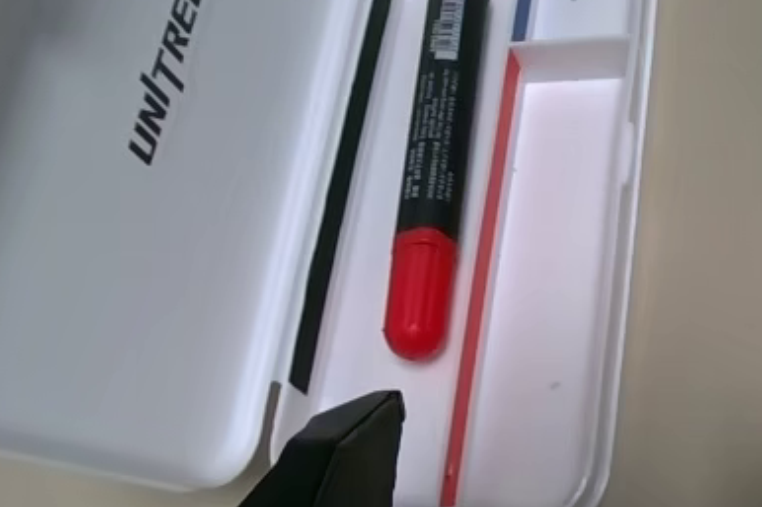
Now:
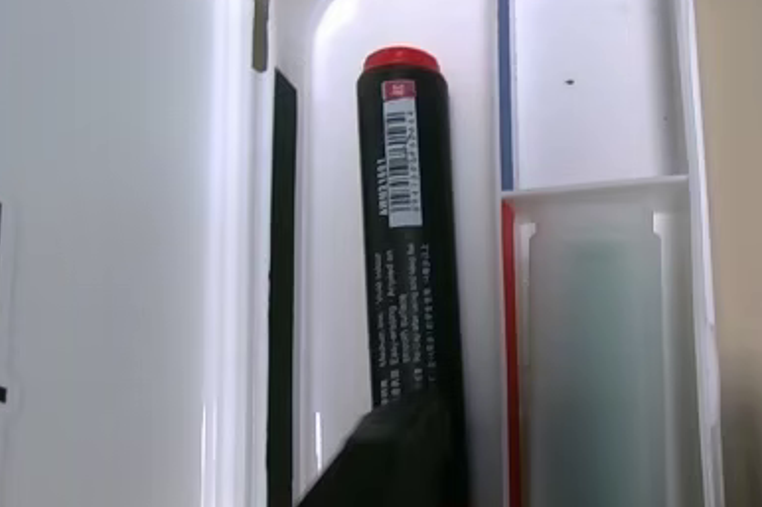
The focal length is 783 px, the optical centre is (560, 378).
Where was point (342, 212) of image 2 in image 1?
[408, 63]
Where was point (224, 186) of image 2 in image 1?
[334, 35]
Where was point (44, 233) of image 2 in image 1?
[223, 12]
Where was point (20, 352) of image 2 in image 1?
[198, 68]
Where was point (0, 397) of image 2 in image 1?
[180, 87]
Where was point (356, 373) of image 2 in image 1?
[398, 159]
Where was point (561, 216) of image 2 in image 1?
[551, 69]
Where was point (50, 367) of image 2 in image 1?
[210, 86]
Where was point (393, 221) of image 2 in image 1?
[437, 56]
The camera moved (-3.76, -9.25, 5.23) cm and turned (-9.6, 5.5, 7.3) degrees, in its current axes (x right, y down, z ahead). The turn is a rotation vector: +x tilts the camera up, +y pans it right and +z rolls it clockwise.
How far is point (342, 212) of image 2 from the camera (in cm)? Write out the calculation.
Same point in image 1: (408, 63)
Lens distortion: small
With the camera's turn undone = (408, 63) rotated by (9.6, -5.5, -7.3) degrees = (258, -83)
Parallax in y = -83 - 212 = -295 px
Pixels from centre = -83 - 378 = -461 px
Depth = (focal length * move down - pixels from centre * move ahead) / parallax = (783 * (-9.25) - (-461) * 5.23) / (-295) = (-7242.75 - (-2411.03)) / (-295) = -4831.72 / (-295) = 16.4 cm
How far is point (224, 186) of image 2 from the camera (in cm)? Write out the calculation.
Same point in image 1: (334, 35)
Lens distortion: small
With the camera's turn undone = (334, 35) rotated by (9.6, -5.5, -7.3) degrees = (167, -110)
Parallax in y = -110 - 186 = -296 px
Pixels from centre = -110 - 378 = -488 px
Depth = (focal length * move down - pixels from centre * move ahead) / parallax = (783 * (-9.25) - (-488) * 5.23) / (-296) = (-7242.75 - (-2552.24)) / (-296) = -4690.51 / (-296) = 15.8 cm
